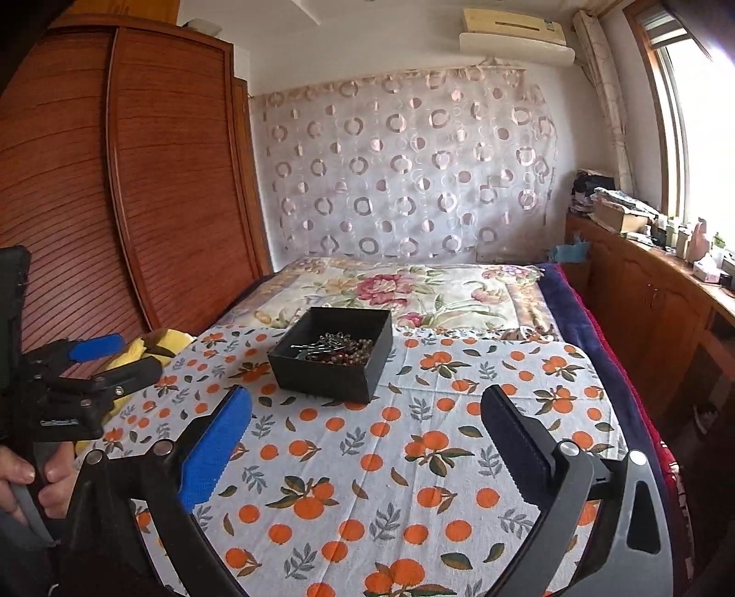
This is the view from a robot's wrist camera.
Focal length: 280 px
From where the picture was taken, the surface at (335, 158) is about 1.956 meters away.
The distance from the camera to the surface at (492, 537) is 0.154 meters.
Measured in 3D, the distance from the surface at (428, 261) to the surface at (492, 537) is 2.133 meters.
Measured in 3D, the distance from the surface at (335, 158) to the surface at (200, 242) is 1.352 meters.
In this image, the depth of the surface at (381, 317) is roughly 0.395 meters.
